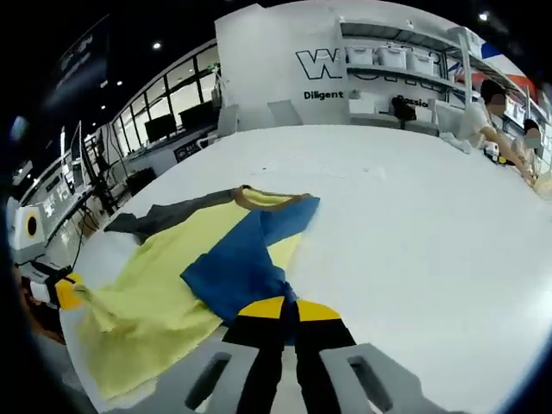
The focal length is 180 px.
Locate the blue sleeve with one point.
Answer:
(241, 263)

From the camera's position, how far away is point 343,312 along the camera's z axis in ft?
0.46

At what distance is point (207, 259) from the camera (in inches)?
6.67

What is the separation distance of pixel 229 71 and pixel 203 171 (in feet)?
7.84

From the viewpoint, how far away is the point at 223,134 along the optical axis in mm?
1864

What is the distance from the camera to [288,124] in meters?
1.70

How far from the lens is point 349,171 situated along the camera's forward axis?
35.8 centimetres

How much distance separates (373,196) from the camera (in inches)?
10.82

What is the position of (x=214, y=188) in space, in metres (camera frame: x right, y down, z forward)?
(-0.160, -0.062, 0.378)

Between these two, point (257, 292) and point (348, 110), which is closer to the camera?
point (257, 292)

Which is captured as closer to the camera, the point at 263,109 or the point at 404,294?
the point at 404,294

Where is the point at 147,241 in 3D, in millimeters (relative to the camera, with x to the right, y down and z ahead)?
(-237, 42, 243)

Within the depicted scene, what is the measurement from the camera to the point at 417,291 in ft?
0.45

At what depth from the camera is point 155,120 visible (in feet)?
6.19

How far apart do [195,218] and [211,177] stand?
0.19 metres

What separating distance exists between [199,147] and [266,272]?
230.8 centimetres

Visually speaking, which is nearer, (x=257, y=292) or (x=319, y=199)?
(x=257, y=292)

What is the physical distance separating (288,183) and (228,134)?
1.83 m
